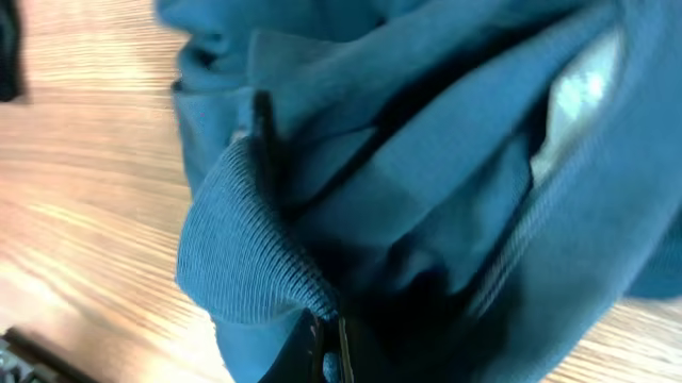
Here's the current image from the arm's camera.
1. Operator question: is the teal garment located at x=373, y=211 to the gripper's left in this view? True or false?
false
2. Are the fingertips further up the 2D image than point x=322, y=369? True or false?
True.
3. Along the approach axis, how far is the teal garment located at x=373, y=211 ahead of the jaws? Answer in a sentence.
The forward distance from the fingertips along the approach axis to the teal garment located at x=373, y=211 is 7.1 cm.
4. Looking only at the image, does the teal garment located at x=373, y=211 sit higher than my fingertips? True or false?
True.
